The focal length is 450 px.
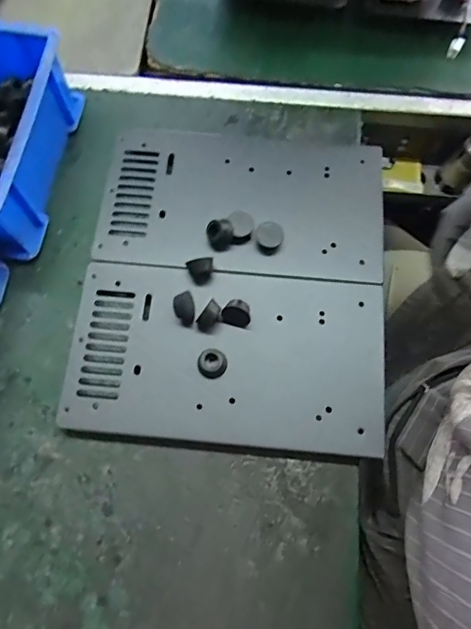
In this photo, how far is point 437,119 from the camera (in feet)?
1.63

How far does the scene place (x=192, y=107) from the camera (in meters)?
0.48

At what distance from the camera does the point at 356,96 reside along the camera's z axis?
0.49 meters

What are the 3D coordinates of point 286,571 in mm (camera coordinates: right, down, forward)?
(39, 198, 348)

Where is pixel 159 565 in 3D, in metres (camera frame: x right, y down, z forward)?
(-0.059, 0.194, 0.348)

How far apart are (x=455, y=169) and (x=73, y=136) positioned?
0.42 m

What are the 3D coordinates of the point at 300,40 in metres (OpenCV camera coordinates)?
(0.074, -0.309, 0.509)

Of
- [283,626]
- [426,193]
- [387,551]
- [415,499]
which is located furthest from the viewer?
[426,193]

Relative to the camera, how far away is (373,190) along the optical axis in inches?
17.67

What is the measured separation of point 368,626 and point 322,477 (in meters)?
0.20

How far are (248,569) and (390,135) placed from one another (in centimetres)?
47.1

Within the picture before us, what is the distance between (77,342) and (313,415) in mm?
211

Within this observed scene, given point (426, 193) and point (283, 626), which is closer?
point (283, 626)

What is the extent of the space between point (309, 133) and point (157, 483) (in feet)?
1.20

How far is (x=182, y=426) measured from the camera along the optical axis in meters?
0.37

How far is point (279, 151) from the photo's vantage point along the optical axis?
17.93 inches

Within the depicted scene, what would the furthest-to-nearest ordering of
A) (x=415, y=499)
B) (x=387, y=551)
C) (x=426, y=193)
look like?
(x=426, y=193)
(x=387, y=551)
(x=415, y=499)

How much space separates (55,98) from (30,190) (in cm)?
10.4

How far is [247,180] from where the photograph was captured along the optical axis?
1.434 feet

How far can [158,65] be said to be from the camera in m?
0.50

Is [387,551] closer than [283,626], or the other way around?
[283,626]

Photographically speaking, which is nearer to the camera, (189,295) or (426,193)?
(189,295)

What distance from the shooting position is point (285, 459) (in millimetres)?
373
